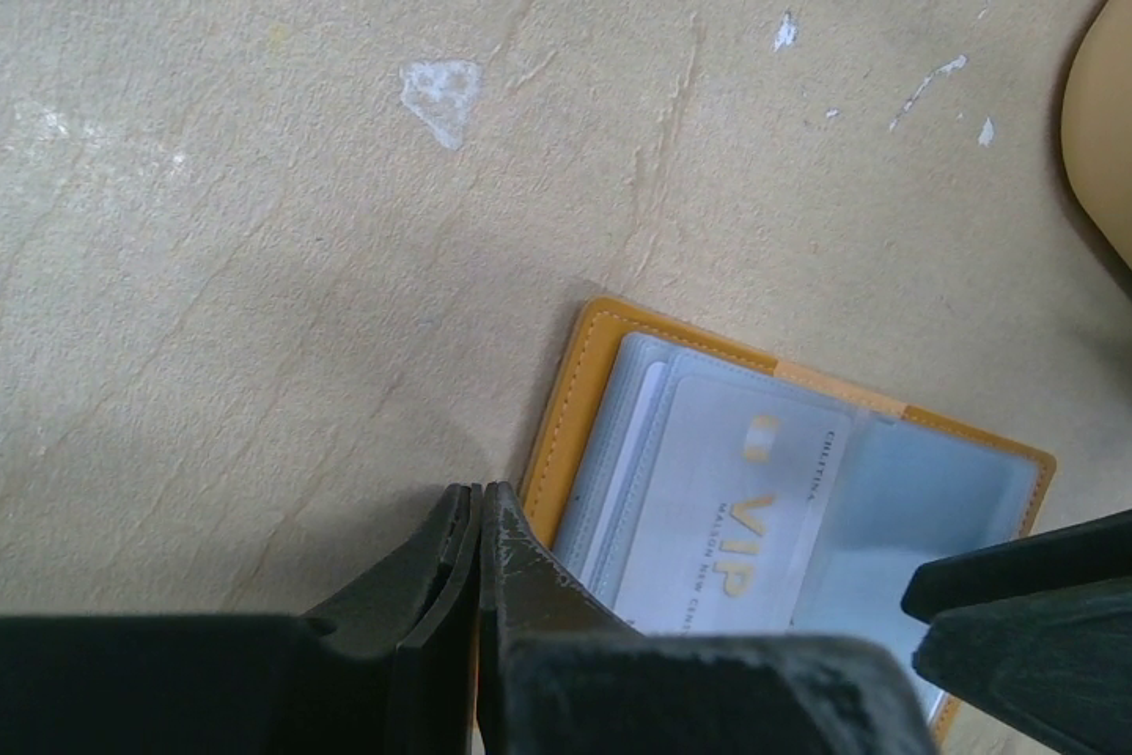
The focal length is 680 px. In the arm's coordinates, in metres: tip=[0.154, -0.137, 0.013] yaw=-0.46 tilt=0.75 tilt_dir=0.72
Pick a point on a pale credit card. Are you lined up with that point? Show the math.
Pale credit card: pixel (750, 449)
Going straight down, the gripper lands at: (475, 491)
Error right in the image ≈ 0.061 m
Error up in the image ≈ 0.009 m
Image right, in the arm's axes = (cos(yaw), sin(yaw)) = (cos(-0.46), sin(-0.46)) = (0.896, -0.444)
Image up, in the arm's axes = (-sin(yaw), cos(yaw)) = (0.444, 0.896)
Move = error right × image right + error up × image up = 0.061 × (0.896, -0.444) + 0.009 × (0.444, 0.896) = (0.059, -0.019) m
Goal = tip + move = (0.154, -0.137) + (0.059, -0.019) = (0.213, -0.156) m
Distance to move = √(0.059² + (-0.019)²) = 0.062 m
Lined up (within 0.02 m)? 0.062 ≥ 0.02, so no
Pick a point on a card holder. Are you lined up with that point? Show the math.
Card holder: pixel (936, 486)
Going straight down, the gripper lands at: (475, 491)
Error right in the image ≈ 0.125 m
Error up in the image ≈ -0.006 m
Image right, in the arm's axes = (cos(yaw), sin(yaw)) = (cos(-0.46), sin(-0.46)) = (0.896, -0.444)
Image up, in the arm's axes = (-sin(yaw), cos(yaw)) = (0.444, 0.896)
Move = error right × image right + error up × image up = 0.125 × (0.896, -0.444) + (-0.006) × (0.444, 0.896) = (0.109, -0.061) m
Goal = tip + move = (0.154, -0.137) + (0.109, -0.061) = (0.263, -0.198) m
Distance to move = √(0.109² + (-0.061)²) = 0.125 m
Lined up (within 0.02 m)? 0.125 ≥ 0.02, so no
